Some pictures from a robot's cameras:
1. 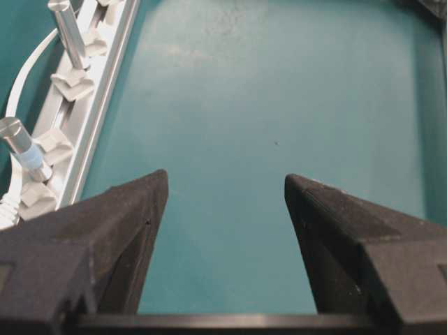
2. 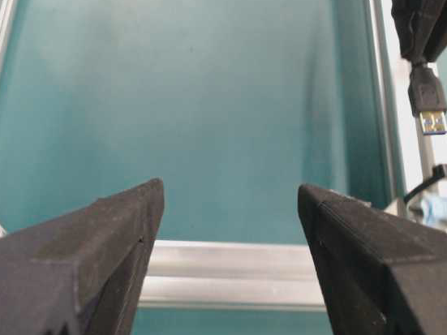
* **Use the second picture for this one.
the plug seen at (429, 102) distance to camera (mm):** 229
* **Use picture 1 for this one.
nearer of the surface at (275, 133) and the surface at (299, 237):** surface at (299, 237)
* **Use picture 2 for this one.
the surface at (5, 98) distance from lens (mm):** 316
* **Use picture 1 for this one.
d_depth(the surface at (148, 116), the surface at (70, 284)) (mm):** 221
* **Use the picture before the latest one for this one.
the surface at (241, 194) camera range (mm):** 281
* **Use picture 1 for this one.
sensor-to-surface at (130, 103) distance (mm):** 307
